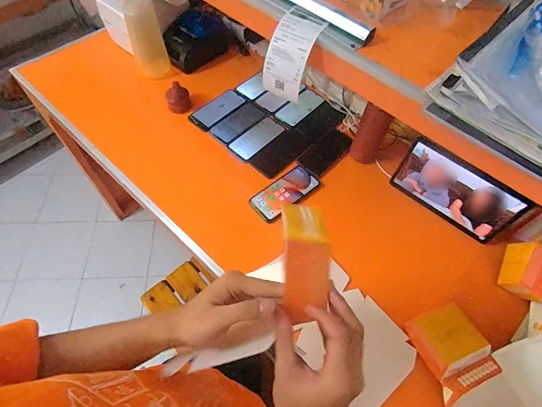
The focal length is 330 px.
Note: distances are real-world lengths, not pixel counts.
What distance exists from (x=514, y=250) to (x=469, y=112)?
354 millimetres

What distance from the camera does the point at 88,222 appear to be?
1.599m

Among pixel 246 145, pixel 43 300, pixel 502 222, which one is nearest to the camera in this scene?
pixel 502 222

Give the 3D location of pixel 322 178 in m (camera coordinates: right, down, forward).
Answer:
(0.125, -0.060, 0.804)

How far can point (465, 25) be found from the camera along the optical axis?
0.560 m

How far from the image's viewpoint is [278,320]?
1.112ft

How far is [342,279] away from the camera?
2.221 ft

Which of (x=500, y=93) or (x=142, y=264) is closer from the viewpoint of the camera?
(x=500, y=93)

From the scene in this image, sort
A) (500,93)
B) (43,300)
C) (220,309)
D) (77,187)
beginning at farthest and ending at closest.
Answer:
(77,187) > (43,300) > (500,93) > (220,309)

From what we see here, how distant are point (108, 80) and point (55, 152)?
805mm

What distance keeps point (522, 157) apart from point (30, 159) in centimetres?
195.1

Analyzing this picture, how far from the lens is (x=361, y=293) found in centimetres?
67.9

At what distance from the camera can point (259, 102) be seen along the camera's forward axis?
0.932 metres

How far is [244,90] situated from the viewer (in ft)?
3.123

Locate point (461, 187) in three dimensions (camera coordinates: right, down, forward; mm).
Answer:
(404, -33, 705)

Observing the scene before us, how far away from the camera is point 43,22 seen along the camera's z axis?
1.769 m

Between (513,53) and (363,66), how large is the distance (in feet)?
0.668

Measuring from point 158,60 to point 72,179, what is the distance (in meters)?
1.002

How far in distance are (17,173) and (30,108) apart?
32.2cm

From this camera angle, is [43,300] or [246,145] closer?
[246,145]

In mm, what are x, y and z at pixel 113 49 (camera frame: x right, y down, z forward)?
(-487, -475, 1031)

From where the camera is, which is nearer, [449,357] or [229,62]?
[449,357]

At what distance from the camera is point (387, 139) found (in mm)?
835
